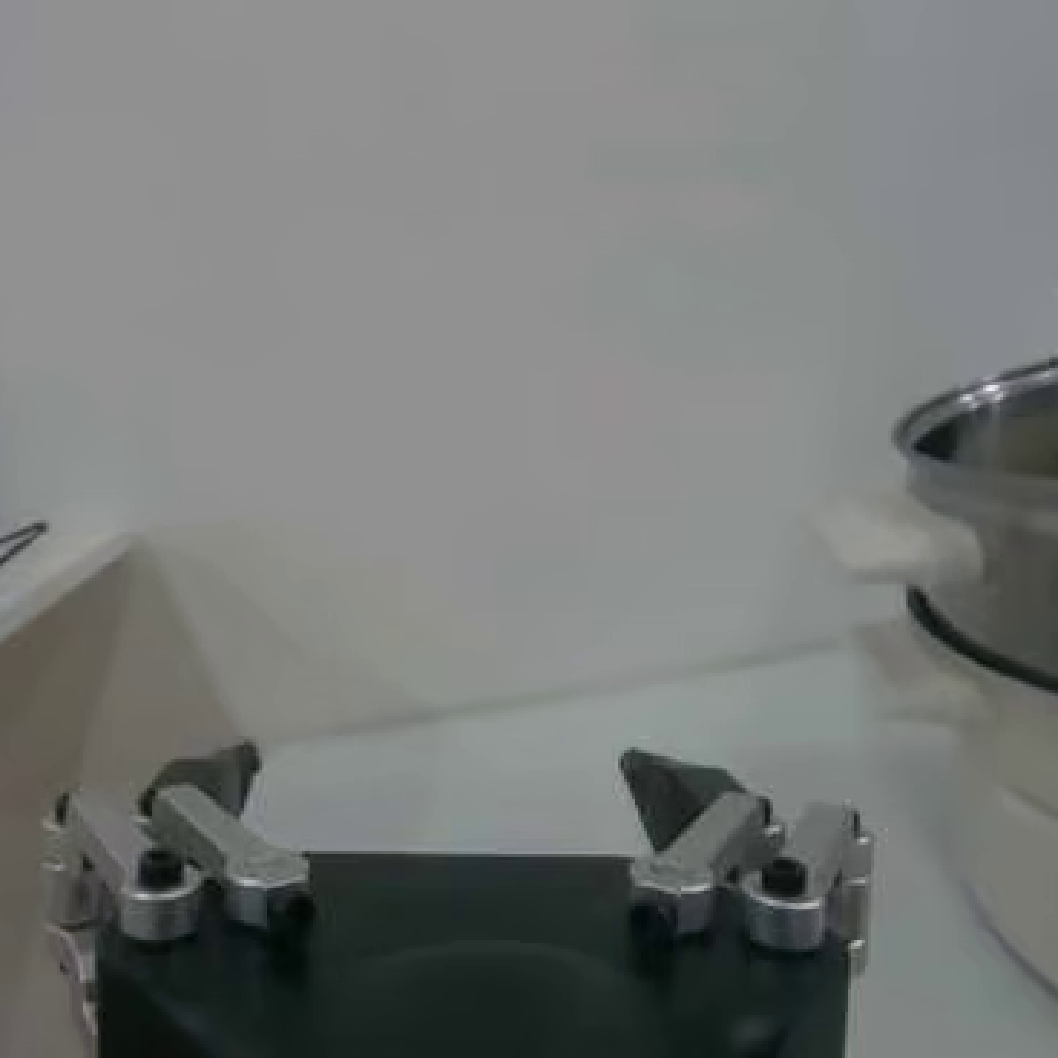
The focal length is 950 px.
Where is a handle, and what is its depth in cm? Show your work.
Pixel: (895, 541)
Edges: (817, 531), (983, 546)
Span in the image = √((983 - 817)² + (546 - 531)²) = 167 px
Real span ≈ 6.2 cm
Distance from the camera = focal length · real span / span in the image = 950 · 6.2 / 167 = 35.3 cm
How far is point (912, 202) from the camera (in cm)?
62.2
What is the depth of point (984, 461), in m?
0.451
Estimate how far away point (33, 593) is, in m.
0.590
